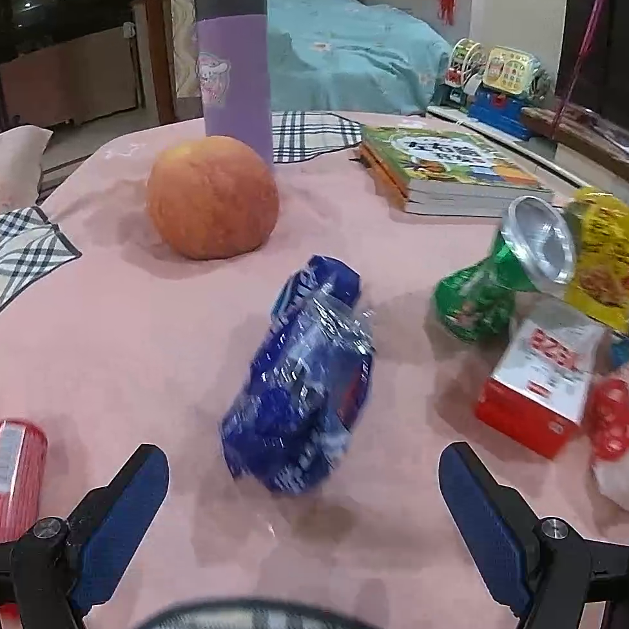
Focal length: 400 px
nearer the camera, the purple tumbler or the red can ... the red can
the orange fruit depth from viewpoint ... 23.9 cm
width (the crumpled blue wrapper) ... 4.6 cm
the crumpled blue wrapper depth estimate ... 13.5 cm
